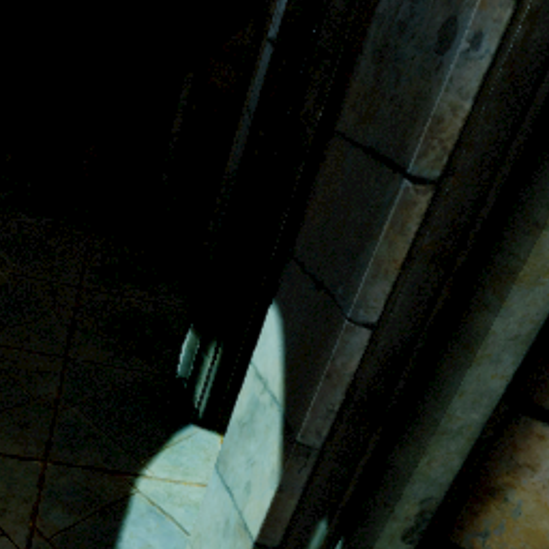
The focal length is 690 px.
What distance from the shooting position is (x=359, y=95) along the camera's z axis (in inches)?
66.3

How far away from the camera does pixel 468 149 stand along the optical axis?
150 centimetres

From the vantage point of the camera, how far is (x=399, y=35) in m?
1.57

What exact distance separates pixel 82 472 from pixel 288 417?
1.82 meters

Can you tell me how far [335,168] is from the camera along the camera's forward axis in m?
1.74

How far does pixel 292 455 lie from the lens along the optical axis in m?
1.80

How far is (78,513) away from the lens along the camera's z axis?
2998mm

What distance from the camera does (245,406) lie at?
2041mm

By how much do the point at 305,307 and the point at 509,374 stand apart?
1.67 ft

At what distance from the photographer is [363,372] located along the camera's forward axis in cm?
170

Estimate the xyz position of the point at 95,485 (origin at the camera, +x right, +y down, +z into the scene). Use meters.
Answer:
(-0.88, 1.03, 3.19)

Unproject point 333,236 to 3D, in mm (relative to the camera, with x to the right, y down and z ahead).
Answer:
(134, -85, 1723)

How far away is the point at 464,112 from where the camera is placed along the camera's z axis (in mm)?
1471

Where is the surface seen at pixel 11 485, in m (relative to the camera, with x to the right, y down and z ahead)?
(-1.23, 0.99, 3.01)

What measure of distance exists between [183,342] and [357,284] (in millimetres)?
2481
